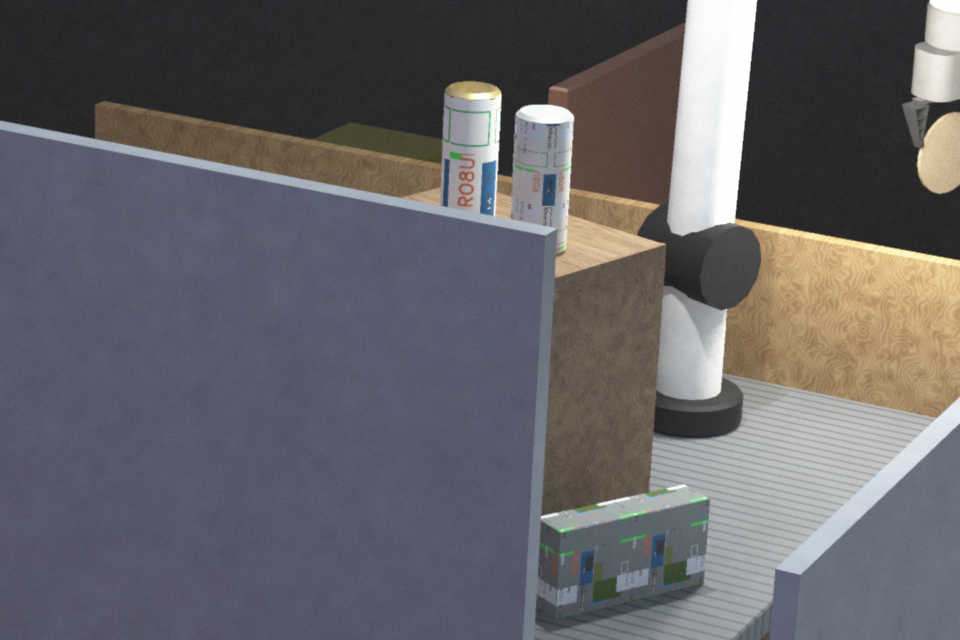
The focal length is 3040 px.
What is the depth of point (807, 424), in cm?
325.5
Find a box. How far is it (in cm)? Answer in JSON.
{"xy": [621, 551], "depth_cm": 277.3}
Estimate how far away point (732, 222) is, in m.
3.167
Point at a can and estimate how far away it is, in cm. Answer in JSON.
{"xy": [542, 168], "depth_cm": 278.5}
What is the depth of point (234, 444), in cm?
233.4
